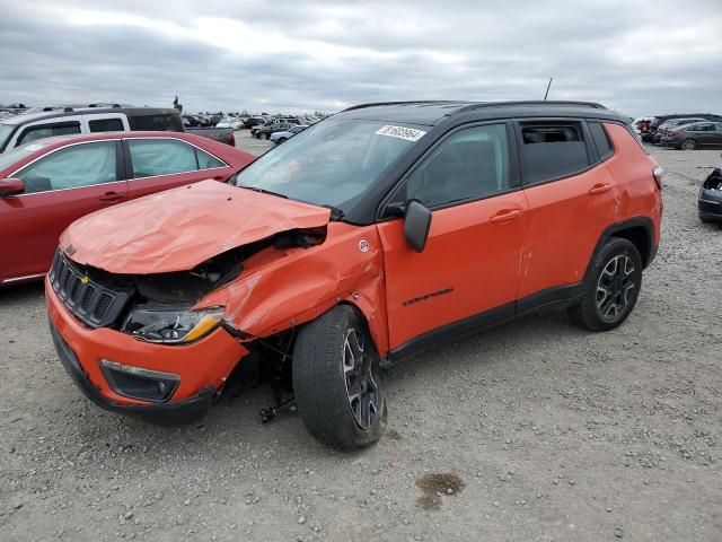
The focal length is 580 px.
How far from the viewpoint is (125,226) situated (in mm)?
3053

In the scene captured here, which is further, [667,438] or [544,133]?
[544,133]

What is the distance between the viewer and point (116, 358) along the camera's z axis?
262 centimetres

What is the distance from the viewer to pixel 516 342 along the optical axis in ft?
14.6

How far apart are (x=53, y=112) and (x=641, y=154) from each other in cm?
781

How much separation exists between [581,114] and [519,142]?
856 mm

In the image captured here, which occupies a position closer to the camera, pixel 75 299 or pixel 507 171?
pixel 75 299

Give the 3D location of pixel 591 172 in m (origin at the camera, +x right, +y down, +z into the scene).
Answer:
(1.66, -0.71, 4.17)

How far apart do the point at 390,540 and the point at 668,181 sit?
1347 cm

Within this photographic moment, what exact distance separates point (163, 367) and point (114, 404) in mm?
333

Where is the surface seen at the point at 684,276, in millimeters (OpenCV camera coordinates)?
(3362, 53, 6047)

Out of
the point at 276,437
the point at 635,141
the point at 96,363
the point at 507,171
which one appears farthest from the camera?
the point at 635,141

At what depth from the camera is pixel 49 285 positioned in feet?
11.0

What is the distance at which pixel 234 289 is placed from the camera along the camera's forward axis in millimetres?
2666

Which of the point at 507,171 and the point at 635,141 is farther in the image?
the point at 635,141

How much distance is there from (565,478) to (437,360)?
140 centimetres

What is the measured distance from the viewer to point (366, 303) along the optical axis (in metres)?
3.04

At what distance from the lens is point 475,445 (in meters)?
3.13

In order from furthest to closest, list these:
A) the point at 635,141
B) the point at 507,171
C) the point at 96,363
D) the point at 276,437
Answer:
1. the point at 635,141
2. the point at 507,171
3. the point at 276,437
4. the point at 96,363

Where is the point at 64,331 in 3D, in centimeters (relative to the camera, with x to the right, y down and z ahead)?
(-147, 30, 288)

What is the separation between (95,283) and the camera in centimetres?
285

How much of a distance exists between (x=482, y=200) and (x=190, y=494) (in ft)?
7.46

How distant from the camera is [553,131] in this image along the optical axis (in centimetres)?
408
